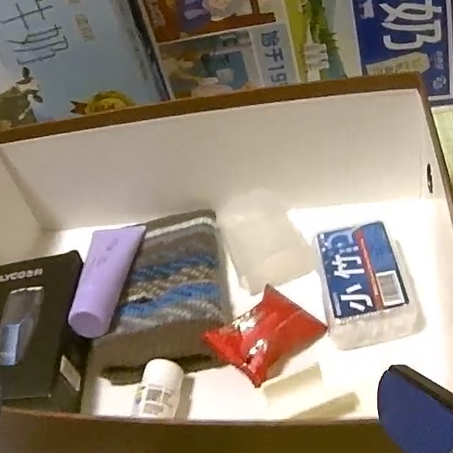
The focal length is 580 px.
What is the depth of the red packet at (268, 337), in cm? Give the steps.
Physical size ≈ 3.9 cm
Opposite edges: (247, 311), (284, 357)
Apparent size = √((284 - 247)² + (357 - 311)²) = 59 px
Depth = focal length · physical size / apparent size = 580 · 3.9 / 59 = 38.3 cm
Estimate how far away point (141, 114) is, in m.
0.419
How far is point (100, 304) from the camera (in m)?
0.393
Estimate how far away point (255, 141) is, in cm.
41.8
